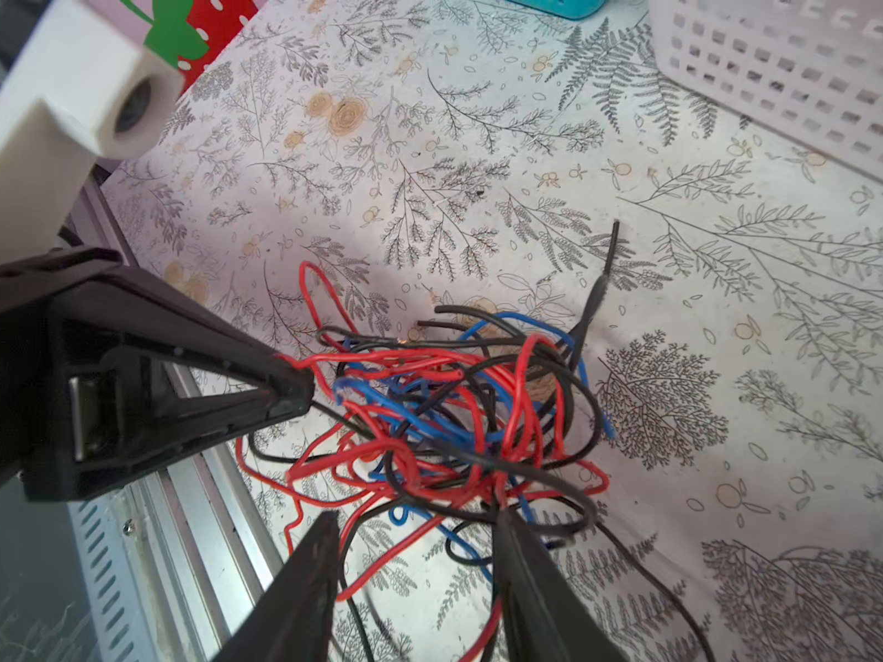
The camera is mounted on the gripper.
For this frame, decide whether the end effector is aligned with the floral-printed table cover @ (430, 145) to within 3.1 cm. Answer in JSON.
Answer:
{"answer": false}
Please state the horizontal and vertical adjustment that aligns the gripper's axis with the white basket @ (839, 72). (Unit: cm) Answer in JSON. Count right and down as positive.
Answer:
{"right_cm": 16.9, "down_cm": -10.4}
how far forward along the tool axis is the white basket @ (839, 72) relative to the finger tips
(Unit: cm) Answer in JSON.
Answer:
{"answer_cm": 10.9}
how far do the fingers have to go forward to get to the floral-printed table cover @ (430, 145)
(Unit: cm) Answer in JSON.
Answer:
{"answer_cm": 24.8}
